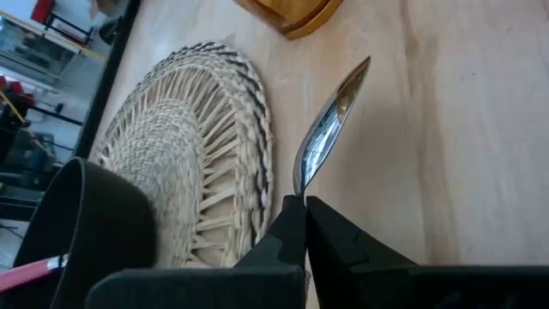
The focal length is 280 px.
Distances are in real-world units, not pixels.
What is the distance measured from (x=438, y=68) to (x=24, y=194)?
2757 mm

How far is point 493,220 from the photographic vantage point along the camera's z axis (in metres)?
0.086

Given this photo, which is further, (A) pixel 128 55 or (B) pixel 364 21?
(A) pixel 128 55

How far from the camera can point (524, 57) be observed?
3.61 inches

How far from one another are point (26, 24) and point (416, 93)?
16.082 feet

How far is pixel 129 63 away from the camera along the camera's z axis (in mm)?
447

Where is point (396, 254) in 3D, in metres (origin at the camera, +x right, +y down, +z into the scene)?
(0.027, 0.022, 0.063)

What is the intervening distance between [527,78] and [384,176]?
0.182 feet

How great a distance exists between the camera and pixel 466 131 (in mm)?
98

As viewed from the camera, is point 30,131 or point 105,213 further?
point 30,131

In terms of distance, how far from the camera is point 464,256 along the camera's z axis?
3.47 inches

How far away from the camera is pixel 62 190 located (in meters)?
0.247

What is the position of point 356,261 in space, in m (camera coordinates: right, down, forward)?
(0.017, 0.022, 0.060)

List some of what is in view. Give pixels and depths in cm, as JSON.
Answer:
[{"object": "bowl", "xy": [116, 223], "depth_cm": 18.1}]

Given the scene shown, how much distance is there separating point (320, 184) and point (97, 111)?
48.4cm

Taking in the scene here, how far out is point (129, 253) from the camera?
18.4cm

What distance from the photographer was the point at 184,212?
0.201m
